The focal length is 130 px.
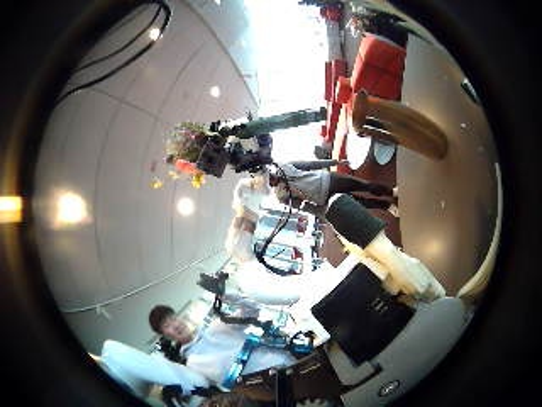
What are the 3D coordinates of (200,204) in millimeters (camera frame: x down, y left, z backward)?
(68, 1250, -2235)

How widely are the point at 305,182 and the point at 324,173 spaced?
0.205 metres

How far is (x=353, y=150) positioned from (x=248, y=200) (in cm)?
177.3

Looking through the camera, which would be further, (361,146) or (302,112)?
(361,146)

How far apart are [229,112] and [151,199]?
2.460 meters

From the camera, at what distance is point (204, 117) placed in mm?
1923

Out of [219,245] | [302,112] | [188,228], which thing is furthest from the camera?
[219,245]

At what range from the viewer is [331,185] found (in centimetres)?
109.5

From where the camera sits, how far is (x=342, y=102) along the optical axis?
5.773 feet

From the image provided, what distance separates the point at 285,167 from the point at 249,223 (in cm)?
92.5

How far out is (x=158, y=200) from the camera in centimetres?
141.9

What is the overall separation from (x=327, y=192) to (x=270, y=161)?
88.7 cm

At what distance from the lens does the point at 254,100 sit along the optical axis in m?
3.503

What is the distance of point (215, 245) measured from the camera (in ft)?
9.157

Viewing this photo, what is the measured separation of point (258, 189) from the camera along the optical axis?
0.530m

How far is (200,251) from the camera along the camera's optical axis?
231.8cm

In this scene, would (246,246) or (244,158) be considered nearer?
(244,158)

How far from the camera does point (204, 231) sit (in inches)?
94.15

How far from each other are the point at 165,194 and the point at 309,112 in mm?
2012

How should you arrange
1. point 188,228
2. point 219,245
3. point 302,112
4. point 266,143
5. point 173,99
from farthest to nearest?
point 219,245 → point 188,228 → point 173,99 → point 266,143 → point 302,112

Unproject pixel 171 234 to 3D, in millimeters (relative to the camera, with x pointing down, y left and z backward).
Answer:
(533, 1489, -1669)

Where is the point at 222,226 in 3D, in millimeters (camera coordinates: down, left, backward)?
(626, 1086, -2988)

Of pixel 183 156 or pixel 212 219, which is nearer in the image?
pixel 183 156
